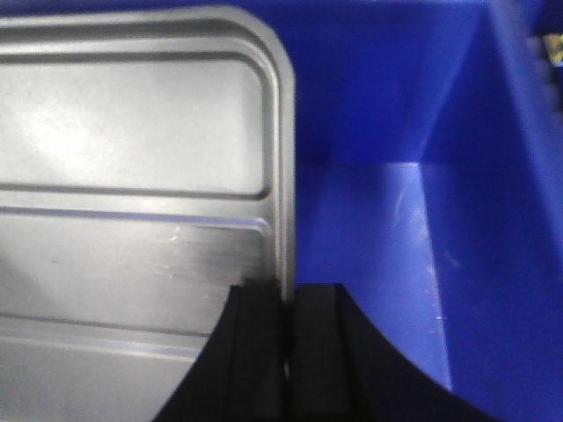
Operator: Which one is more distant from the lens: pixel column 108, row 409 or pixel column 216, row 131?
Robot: pixel column 108, row 409
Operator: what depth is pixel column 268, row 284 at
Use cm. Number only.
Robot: 11.4
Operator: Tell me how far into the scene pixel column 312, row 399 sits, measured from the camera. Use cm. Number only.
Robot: 7.5
